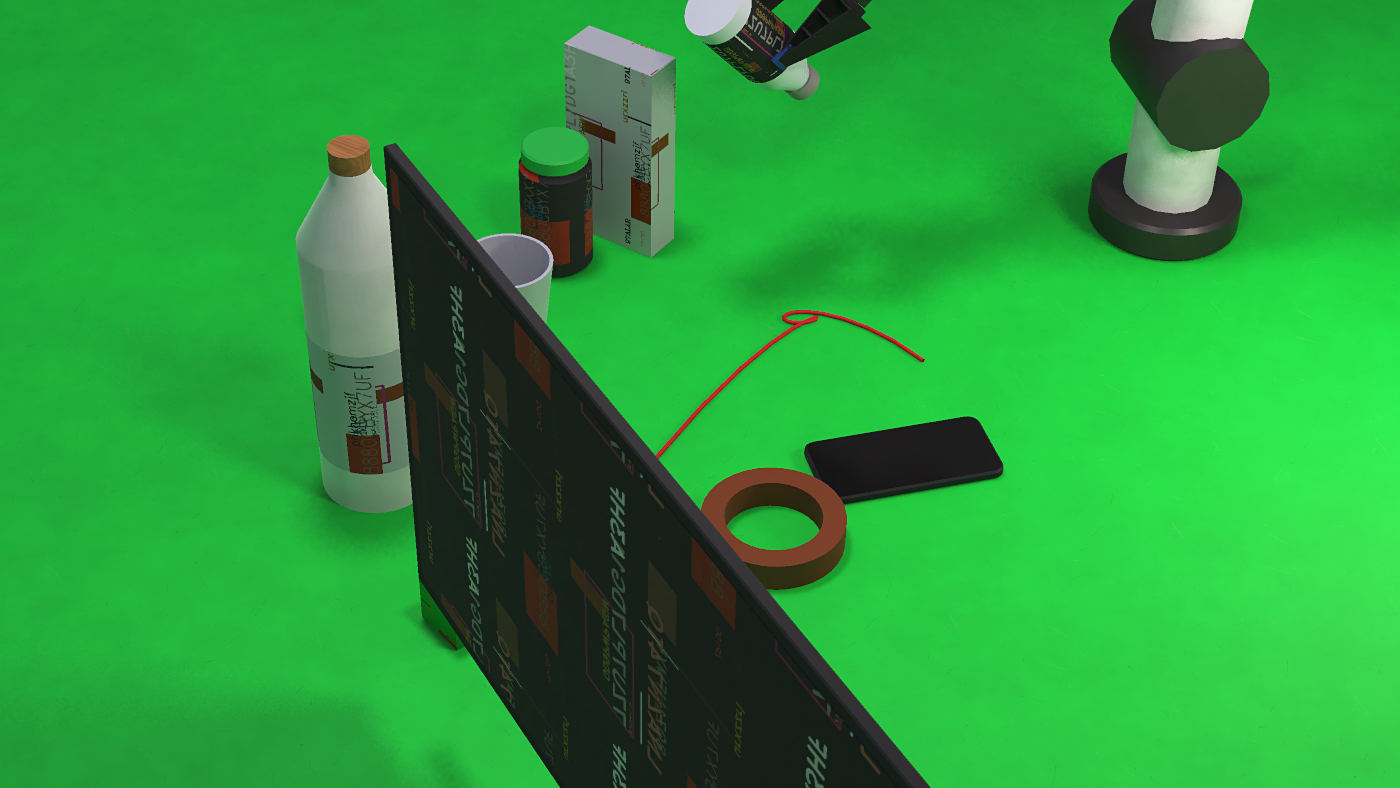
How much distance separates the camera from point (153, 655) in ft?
5.64

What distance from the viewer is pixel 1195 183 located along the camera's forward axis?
2095mm

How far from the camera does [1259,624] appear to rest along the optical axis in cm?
176.4

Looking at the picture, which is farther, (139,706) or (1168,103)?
(1168,103)

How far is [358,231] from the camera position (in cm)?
168.8

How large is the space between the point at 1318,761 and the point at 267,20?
1314mm

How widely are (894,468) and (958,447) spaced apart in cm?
5.9

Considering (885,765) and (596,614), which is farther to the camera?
(596,614)

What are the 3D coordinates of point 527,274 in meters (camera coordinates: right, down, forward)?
(-0.144, -0.099, 1.972)

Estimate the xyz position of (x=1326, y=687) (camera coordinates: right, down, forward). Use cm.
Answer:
(45.3, 21.2, 171.5)

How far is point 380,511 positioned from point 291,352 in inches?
8.65

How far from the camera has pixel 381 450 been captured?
1.80 meters

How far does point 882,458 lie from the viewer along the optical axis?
1.89 meters

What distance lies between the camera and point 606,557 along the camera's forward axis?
4.127ft

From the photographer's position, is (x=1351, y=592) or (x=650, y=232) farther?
(x=650, y=232)

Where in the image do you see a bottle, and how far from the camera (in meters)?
(750, 43), 1.899 meters

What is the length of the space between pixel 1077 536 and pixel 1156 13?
486 mm

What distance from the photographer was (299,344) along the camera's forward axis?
2.00 metres
